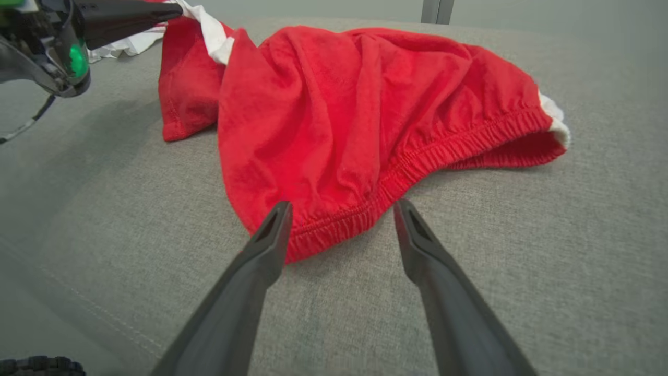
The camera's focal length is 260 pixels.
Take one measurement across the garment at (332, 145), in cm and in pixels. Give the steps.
Real size ≈ 27.1 cm
Edges: (164, 125), (517, 167)
Size in pixels = √((517 - 164)² + (167 - 125)²) = 355 px
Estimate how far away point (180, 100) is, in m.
0.212
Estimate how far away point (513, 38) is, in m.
0.290
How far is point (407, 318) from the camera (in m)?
0.125
